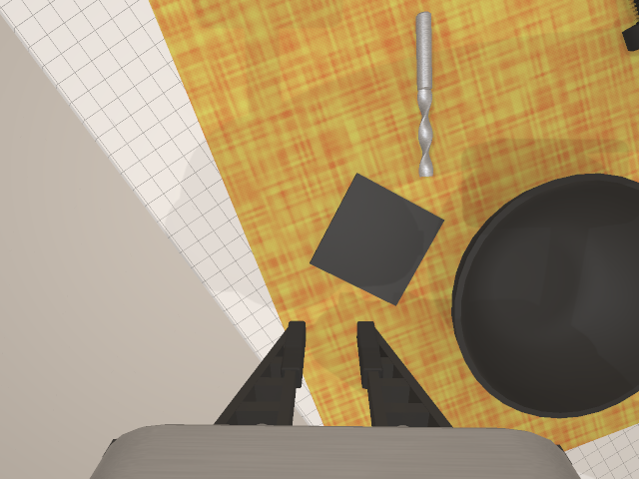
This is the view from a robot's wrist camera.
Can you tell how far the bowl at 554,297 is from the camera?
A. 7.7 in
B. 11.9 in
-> A.
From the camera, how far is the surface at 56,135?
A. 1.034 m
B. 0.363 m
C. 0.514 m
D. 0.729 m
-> A.
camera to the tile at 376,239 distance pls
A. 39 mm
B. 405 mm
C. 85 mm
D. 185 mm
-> D.
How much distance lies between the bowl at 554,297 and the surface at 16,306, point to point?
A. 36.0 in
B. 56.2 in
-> B.
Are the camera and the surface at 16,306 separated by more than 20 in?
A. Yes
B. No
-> A.
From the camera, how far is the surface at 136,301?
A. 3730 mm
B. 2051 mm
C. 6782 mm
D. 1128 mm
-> D.
